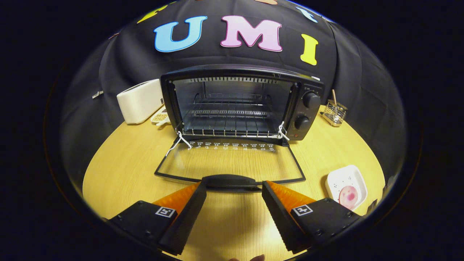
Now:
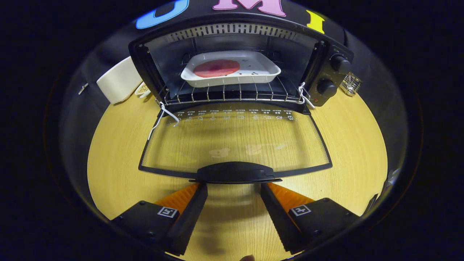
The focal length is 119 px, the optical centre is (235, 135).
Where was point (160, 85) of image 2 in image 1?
[179, 119]
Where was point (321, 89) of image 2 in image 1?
[298, 125]
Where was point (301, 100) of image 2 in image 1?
[279, 136]
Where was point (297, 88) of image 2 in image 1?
[278, 126]
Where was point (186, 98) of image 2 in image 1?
[198, 132]
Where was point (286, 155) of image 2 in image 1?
[270, 177]
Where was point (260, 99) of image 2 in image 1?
[250, 136]
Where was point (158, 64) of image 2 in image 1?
[179, 100]
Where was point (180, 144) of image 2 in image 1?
[188, 165]
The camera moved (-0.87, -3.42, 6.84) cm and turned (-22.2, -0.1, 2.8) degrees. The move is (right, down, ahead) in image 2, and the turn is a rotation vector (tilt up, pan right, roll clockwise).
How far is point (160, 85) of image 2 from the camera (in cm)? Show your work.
Match in image 1: (179, 119)
Lens distortion: too large to triangulate
Estimated depth ≈ 16.0 cm
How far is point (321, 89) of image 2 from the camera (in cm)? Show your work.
Match in image 1: (298, 125)
Lens distortion: too large to triangulate
Estimated depth ≈ 15.6 cm
